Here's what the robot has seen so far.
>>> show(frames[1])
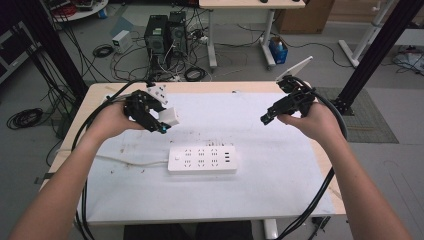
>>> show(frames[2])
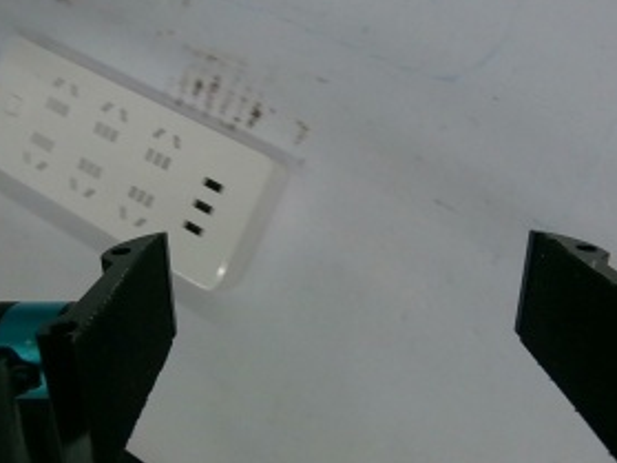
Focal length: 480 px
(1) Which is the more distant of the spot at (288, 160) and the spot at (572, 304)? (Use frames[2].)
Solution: Of the spot at (288, 160) and the spot at (572, 304), the one with the larger depth is the spot at (288, 160).
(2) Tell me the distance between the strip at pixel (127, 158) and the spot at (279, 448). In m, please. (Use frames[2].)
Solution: The distance of the strip at pixel (127, 158) from the spot at (279, 448) is about 0.201 meters.
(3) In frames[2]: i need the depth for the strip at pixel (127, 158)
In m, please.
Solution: Measured from the camera, the strip at pixel (127, 158) is 0.292 meters away.
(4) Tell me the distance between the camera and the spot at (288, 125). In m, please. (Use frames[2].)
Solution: The camera sees the spot at (288, 125) at a depth of 0.299 meters.
